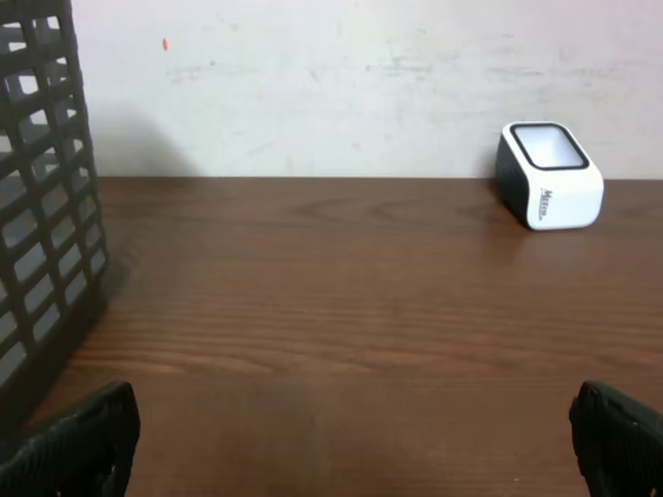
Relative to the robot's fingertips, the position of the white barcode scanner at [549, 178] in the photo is higher.
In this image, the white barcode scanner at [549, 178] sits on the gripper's right.
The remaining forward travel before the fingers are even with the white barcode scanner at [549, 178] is 388 mm.
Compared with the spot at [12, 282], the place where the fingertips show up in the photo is lower.
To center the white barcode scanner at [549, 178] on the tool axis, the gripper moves 209 mm to the right and 69 mm down.
